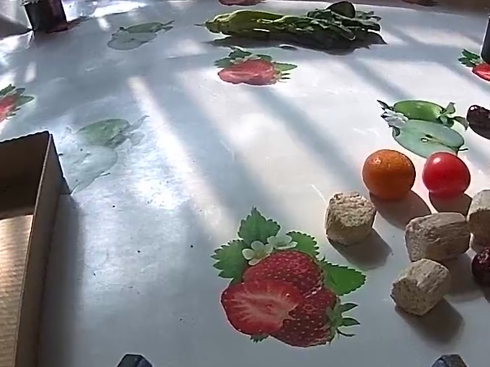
Question: If y counts upward from the bottom of the image, does min(y of the red tomato at 444,174, y of the tan chunk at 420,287) equal the y of the red tomato at 444,174?
Answer: no

Question: If this photo were rotated 180 degrees, would the tan chunk end up right of centre?
Answer: no

Question: If the camera wanted to lean toward the tan chunk, which way would it lean, right or left?
Answer: right

